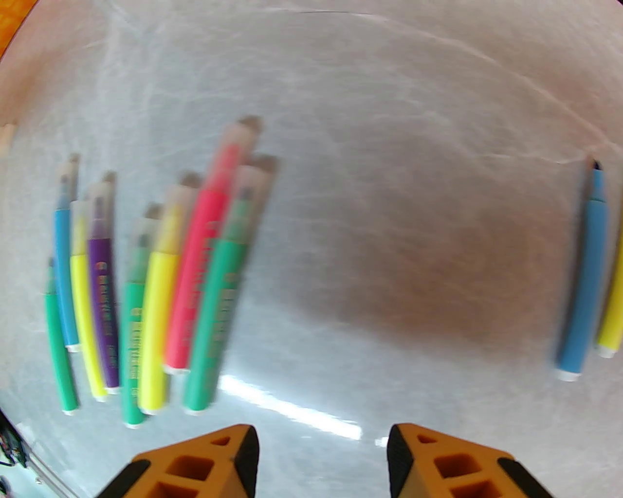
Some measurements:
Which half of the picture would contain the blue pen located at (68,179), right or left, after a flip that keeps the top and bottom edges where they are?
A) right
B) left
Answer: A
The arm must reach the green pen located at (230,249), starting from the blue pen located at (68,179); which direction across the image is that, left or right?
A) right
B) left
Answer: A
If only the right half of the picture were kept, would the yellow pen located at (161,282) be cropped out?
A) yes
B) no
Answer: A
